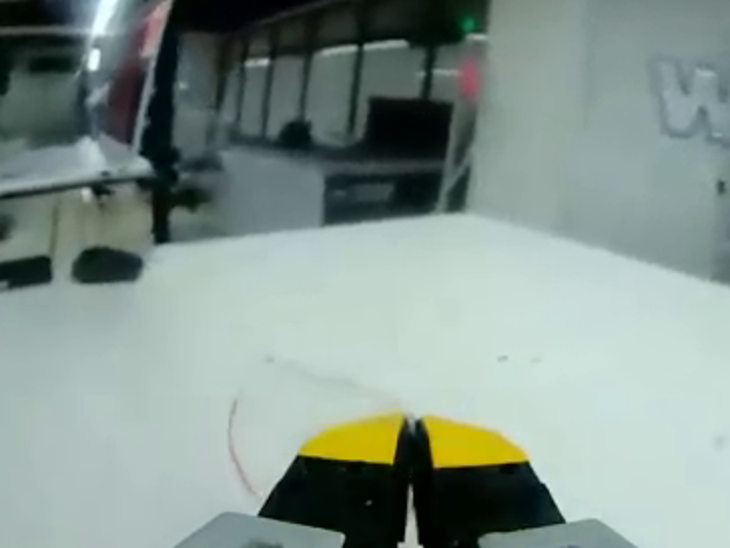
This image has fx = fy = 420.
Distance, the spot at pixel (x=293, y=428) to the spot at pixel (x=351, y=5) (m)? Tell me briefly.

About 4.40 m, straight-line.

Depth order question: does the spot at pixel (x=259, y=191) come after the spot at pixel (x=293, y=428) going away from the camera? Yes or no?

Yes.

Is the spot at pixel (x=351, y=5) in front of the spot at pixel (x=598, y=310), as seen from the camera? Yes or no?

No.

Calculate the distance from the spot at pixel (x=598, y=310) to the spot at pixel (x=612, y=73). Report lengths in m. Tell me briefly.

Roughly 2.28 m in a straight line.

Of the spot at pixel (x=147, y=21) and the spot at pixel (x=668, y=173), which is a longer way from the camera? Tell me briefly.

The spot at pixel (x=668, y=173) is the farther one.

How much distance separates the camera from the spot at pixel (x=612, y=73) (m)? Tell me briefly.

Looks like 2.05 m.

